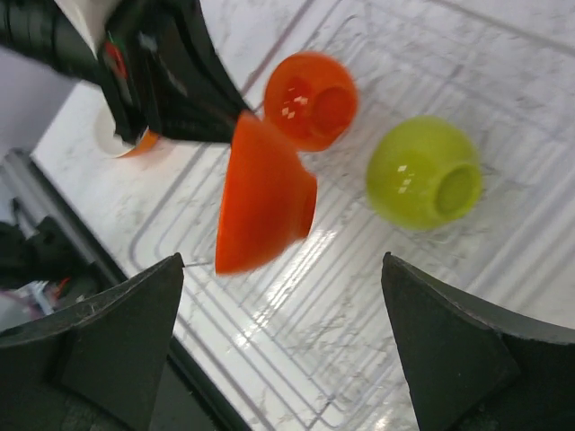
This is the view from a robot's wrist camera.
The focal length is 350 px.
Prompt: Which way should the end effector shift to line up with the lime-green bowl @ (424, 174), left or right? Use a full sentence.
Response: The side of the gripper that the lime-green bowl @ (424, 174) is on is the right.

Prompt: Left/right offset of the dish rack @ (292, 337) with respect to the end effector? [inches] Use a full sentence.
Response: Measured left/right from the fingertips, the dish rack @ (292, 337) sits 0.4 in right.

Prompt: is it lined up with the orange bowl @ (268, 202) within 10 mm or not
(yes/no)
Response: no

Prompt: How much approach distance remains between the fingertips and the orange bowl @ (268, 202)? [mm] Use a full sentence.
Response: The forward distance from the fingertips along the tool axis to the orange bowl @ (268, 202) is 57 mm.

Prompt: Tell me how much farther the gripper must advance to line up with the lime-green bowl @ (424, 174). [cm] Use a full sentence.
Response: The lime-green bowl @ (424, 174) lies ahead of the gripper tips, along the gripper axis, by 13.5 cm.

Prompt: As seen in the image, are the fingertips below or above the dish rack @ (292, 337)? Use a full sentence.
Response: In the image, the fingertips are above the dish rack @ (292, 337).

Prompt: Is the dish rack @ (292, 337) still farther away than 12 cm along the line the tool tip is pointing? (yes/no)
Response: no

